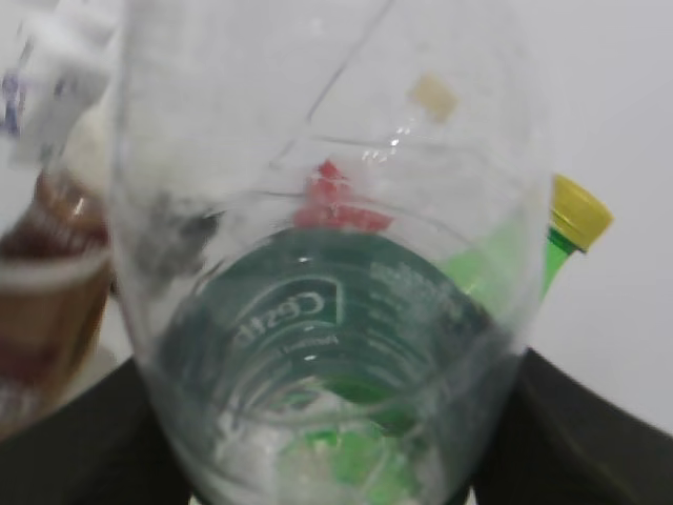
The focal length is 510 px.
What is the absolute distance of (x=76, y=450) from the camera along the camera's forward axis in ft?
0.22

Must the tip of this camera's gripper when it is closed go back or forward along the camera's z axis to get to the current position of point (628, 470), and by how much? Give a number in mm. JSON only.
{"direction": "back", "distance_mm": 62}

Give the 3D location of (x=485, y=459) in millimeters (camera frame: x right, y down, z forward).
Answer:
(27, 42, 96)

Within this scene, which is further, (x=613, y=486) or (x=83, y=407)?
(x=83, y=407)

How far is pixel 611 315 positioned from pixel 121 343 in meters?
0.34

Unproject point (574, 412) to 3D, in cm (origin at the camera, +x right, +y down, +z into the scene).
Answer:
(3.3, 2.5, 7.4)

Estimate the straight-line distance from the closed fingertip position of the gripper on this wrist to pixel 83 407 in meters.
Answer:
0.06

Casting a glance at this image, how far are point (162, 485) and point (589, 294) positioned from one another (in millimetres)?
362

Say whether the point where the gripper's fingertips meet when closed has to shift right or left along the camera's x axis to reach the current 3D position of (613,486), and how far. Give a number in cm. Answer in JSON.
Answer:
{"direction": "right", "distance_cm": 3.0}

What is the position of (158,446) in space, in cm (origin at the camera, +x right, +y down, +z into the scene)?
(-3.0, 3.5, 8.6)

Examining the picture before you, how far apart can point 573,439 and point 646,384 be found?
37.6 centimetres

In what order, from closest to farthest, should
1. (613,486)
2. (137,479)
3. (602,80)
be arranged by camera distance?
(613,486) → (137,479) → (602,80)

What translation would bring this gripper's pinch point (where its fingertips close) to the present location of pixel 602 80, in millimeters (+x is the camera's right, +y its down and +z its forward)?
(187, -133, 245)

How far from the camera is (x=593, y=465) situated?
2.37 inches

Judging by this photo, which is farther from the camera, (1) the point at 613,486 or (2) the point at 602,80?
(2) the point at 602,80

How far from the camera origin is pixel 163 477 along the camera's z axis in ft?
0.29

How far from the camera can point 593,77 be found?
14.47 inches

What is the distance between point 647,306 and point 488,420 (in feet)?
1.10

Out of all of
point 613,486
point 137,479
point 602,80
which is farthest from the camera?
point 602,80

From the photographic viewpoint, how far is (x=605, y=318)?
0.38 meters

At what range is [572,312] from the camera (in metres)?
0.39

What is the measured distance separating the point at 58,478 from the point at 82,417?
1.6 centimetres

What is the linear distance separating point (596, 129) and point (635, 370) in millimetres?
177

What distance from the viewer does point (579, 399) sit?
0.254 feet

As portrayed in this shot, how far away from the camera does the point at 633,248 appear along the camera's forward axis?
369 millimetres

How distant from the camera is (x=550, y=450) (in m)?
0.07

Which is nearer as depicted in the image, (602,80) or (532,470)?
(532,470)
